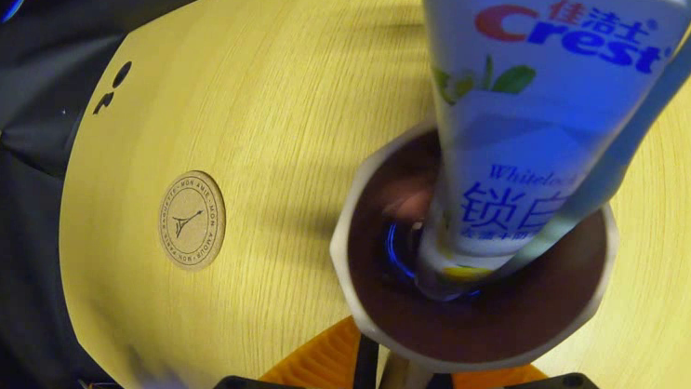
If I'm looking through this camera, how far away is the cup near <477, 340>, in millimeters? around 75 millimeters
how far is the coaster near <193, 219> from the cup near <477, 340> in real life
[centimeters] around 24.0 centimeters
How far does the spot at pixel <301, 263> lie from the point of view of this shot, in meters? around 0.199 meters
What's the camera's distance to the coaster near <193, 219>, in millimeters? around 240 millimeters
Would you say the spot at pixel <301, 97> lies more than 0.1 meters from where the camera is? yes
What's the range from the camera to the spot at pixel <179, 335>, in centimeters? around 23.4 centimeters
